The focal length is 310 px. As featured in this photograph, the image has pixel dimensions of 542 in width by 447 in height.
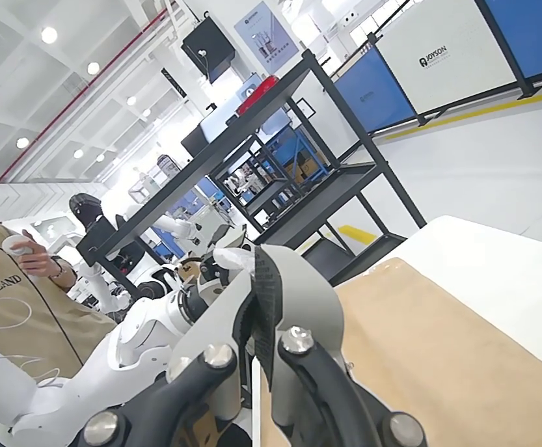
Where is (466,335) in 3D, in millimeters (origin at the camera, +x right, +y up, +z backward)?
(162, -94, -253)

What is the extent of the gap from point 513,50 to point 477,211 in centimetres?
128.1

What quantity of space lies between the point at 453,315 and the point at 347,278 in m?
0.864

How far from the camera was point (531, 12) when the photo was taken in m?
1.788

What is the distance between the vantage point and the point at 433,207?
1.809m

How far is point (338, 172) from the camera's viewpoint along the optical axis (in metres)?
1.152

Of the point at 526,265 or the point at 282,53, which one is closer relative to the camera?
the point at 526,265

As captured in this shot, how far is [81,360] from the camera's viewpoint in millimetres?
834

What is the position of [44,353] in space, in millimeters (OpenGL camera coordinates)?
(-599, -345, -789)

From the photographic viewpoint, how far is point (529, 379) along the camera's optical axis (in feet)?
0.635

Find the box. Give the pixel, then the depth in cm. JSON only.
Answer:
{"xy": [446, 364], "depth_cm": 24.3}

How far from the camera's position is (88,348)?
86.5cm

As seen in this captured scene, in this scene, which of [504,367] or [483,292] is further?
[483,292]

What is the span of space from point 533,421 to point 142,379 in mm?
449

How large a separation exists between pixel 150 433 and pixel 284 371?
37mm

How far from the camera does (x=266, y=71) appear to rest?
145.69 inches

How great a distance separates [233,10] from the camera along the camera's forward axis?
3707 mm

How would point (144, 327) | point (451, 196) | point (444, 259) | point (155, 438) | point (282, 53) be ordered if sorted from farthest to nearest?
point (282, 53) → point (451, 196) → point (444, 259) → point (144, 327) → point (155, 438)
